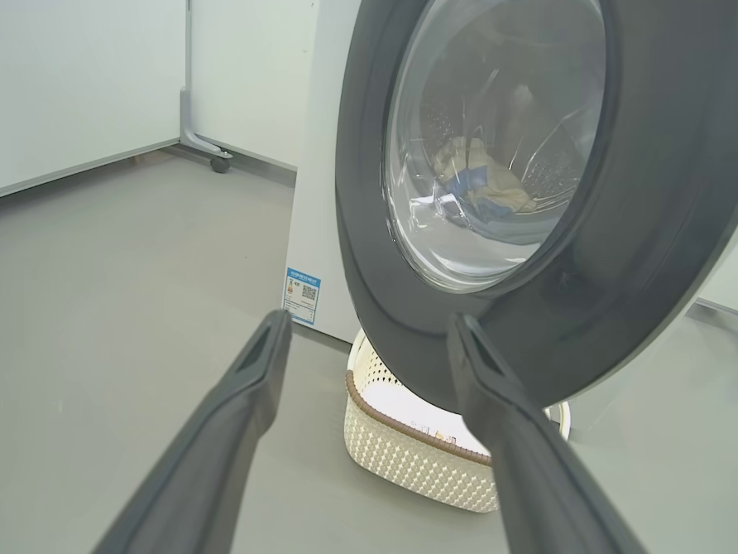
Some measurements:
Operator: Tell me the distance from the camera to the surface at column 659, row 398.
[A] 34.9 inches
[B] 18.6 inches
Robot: A
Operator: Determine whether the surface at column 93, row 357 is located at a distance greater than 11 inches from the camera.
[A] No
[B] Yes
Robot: B
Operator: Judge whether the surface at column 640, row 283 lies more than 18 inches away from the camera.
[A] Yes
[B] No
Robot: B
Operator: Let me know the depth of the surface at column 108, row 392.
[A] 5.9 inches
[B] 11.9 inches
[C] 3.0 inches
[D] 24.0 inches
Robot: D
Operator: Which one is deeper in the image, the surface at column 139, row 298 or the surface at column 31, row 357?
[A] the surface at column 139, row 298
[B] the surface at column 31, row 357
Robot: A
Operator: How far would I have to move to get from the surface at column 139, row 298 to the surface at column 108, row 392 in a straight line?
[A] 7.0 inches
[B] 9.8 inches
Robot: B
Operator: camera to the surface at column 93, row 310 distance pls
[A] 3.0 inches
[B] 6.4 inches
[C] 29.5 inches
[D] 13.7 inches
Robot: C
